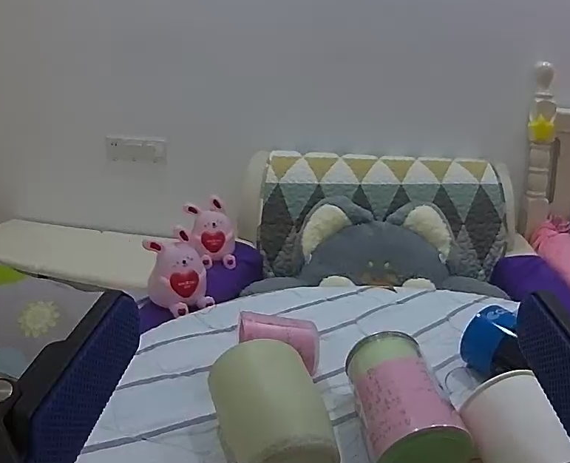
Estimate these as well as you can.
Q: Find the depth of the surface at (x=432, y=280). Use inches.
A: I'd estimate 39.7 in.
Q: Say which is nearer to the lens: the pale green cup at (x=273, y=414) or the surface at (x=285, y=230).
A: Pretty sure it's the pale green cup at (x=273, y=414).
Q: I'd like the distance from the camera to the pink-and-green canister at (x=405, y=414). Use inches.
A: Close to 10.8 in.
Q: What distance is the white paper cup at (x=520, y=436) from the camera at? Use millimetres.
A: 244 mm or so.
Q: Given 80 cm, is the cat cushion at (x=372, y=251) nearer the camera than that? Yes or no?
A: no
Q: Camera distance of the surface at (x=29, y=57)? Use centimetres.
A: Close to 147.0 cm.
